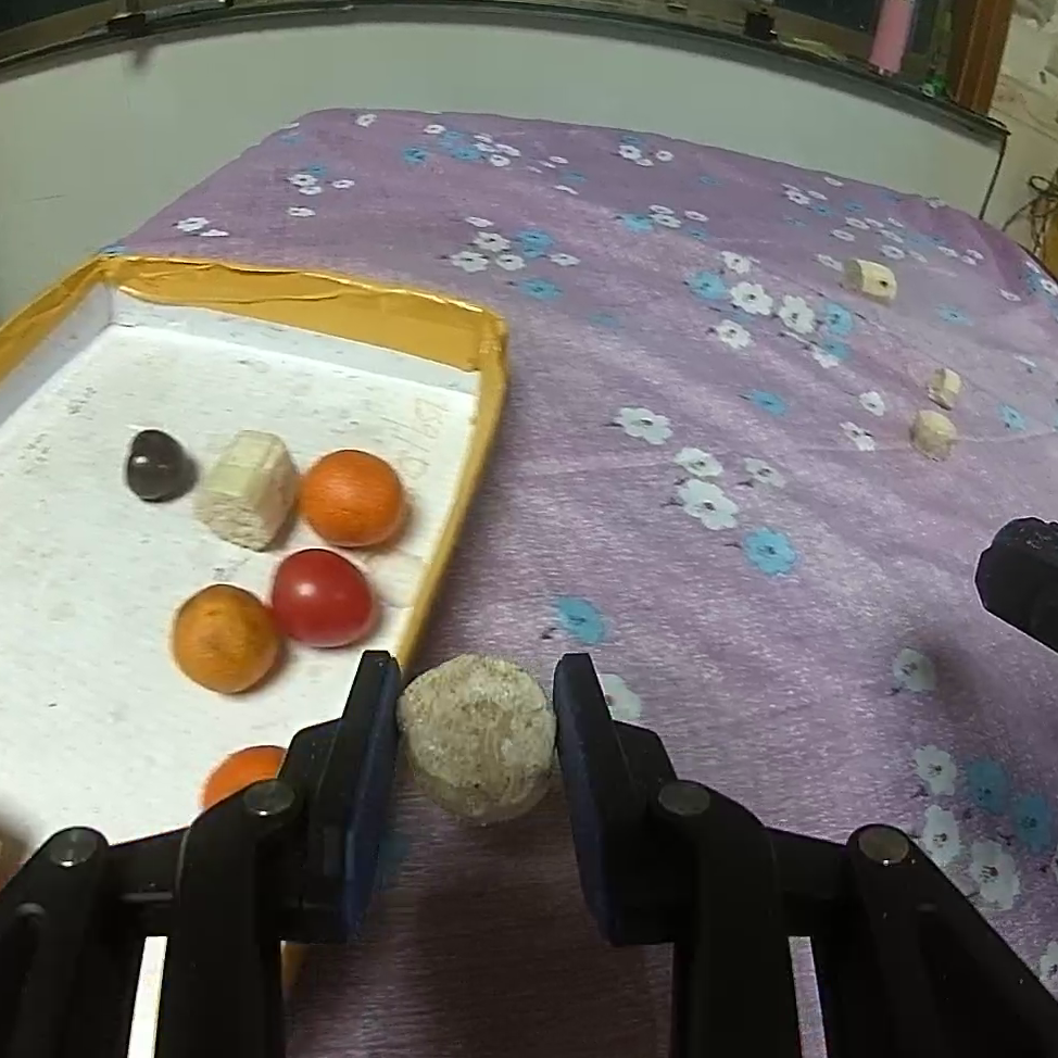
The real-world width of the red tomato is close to 3.0 centimetres.
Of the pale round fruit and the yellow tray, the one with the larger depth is the yellow tray.
